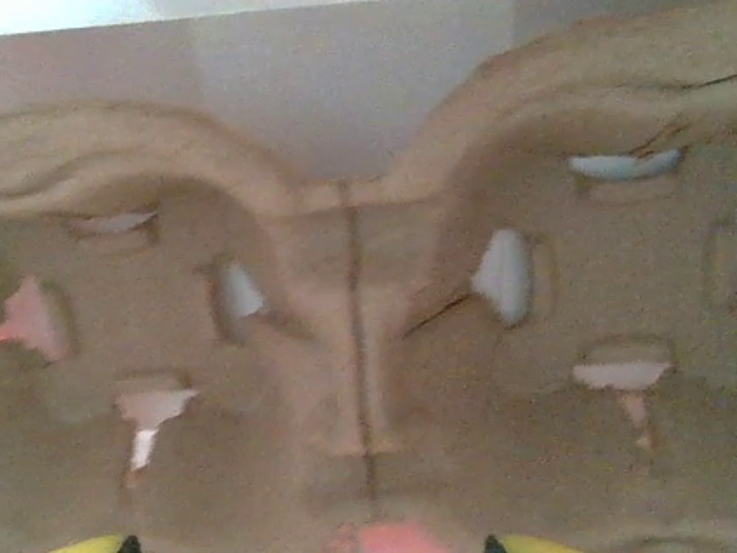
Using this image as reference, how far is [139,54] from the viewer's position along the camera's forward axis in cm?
15.2

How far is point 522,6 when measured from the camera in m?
0.146

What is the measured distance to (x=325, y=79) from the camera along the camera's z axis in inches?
5.99

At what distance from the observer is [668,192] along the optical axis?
15.4 cm

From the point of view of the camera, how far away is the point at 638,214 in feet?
0.513

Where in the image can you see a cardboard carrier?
(327, 393)

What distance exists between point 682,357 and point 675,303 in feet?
0.047

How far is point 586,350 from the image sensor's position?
0.168 meters

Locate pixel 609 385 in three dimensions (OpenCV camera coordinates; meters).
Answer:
(0.058, 0.027, 0.171)

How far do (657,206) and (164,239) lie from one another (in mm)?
111

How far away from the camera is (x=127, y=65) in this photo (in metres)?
0.153

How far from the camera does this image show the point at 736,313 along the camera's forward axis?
16.3 centimetres

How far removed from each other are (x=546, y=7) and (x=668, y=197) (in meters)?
0.048

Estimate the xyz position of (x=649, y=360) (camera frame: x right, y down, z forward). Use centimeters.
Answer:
(6.7, 2.0, 16.8)

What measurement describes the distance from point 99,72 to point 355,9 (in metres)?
0.059
